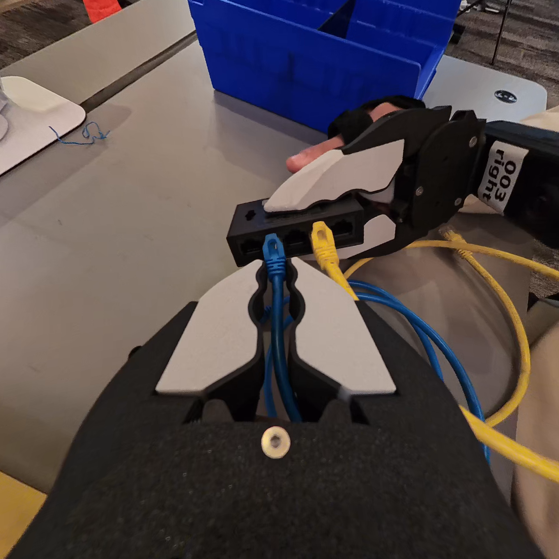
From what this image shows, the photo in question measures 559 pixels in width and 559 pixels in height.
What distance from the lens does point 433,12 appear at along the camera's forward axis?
31.9 centimetres

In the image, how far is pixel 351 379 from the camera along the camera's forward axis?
6.5 centimetres

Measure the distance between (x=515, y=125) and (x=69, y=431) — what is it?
376mm

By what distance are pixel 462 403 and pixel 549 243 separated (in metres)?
0.144

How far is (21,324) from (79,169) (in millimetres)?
188

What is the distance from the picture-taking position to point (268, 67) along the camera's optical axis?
0.291 m

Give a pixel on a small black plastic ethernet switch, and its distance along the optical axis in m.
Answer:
(295, 230), 0.144 m

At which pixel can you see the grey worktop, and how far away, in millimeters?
(145,211), 260 millimeters

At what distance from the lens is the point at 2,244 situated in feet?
0.771

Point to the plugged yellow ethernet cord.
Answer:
(325, 248)

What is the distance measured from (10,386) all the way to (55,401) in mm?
39

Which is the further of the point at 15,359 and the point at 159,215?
the point at 159,215

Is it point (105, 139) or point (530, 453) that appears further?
point (105, 139)

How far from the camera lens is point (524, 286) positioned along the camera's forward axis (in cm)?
24.4

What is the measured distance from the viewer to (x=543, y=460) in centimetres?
9.1

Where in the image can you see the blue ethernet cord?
[277,302]

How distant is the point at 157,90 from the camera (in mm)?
350

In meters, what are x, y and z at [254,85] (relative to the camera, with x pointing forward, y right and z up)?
(0.320, -0.034, 0.265)

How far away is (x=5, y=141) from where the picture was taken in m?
0.286

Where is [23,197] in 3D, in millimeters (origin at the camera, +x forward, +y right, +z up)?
(259, -284, 91)

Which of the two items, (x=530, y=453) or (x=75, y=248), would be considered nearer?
(x=530, y=453)
